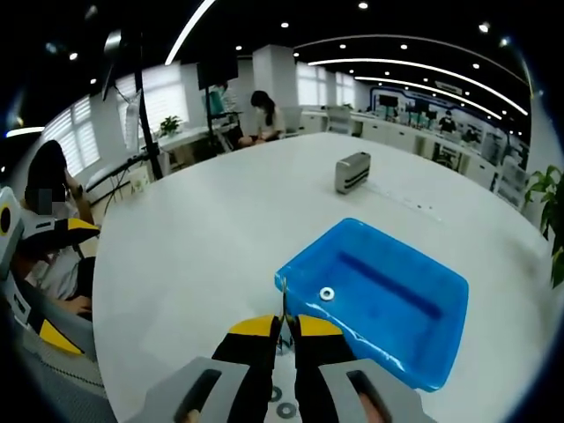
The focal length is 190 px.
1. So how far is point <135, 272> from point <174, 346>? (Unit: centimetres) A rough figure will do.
around 15 centimetres
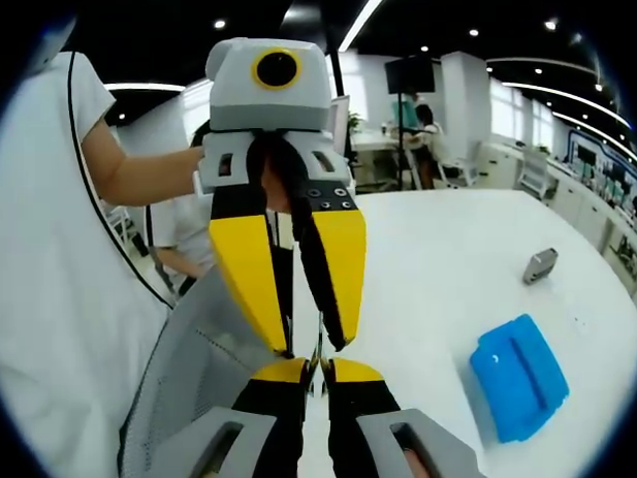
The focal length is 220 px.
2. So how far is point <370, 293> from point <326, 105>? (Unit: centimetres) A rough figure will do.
around 32 centimetres
